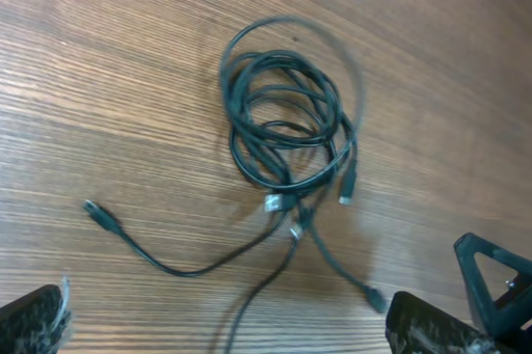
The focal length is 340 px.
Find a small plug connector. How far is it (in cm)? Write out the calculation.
Position in the image: (101, 216)
Edges: (85, 202), (118, 230)
Span in pixels = sqrt((118 - 85)^2 + (230 - 202)^2) = 43 px
Physical span ≈ 2.8 cm
Distance = focal length * physical span / span in pixels = 340 * 2.8 / 43 = 22.1 cm
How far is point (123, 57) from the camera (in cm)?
22.6
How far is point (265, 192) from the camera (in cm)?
27.0
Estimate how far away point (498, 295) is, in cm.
40.2
